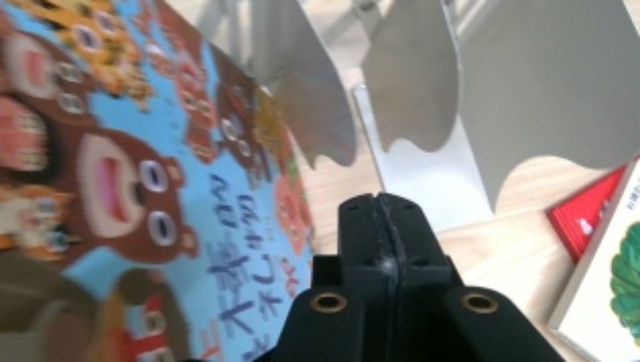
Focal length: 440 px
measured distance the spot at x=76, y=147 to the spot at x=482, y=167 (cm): 31.2
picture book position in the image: x=110, y=179
